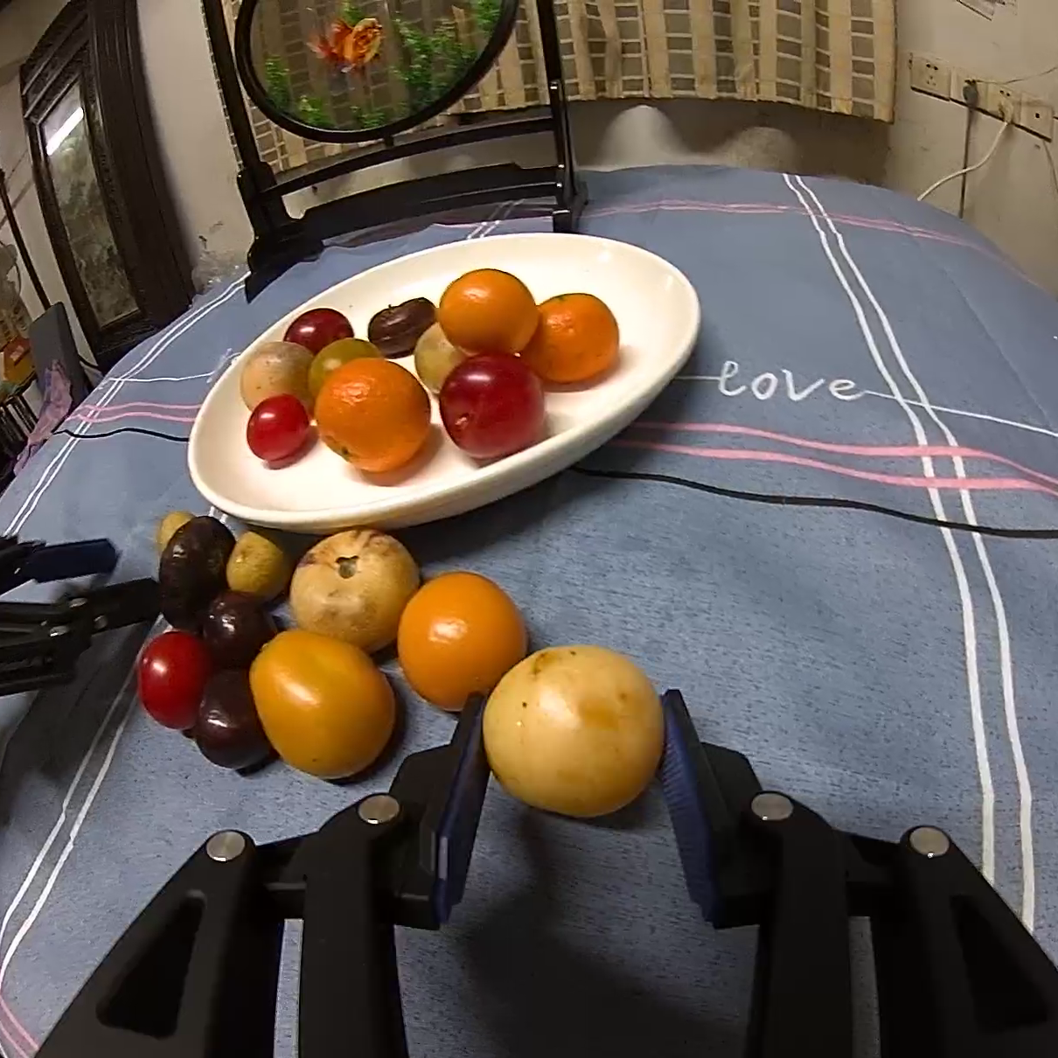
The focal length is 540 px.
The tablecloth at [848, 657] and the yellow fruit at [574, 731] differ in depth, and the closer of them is the yellow fruit.
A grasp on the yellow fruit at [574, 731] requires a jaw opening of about 3.6 centimeters.
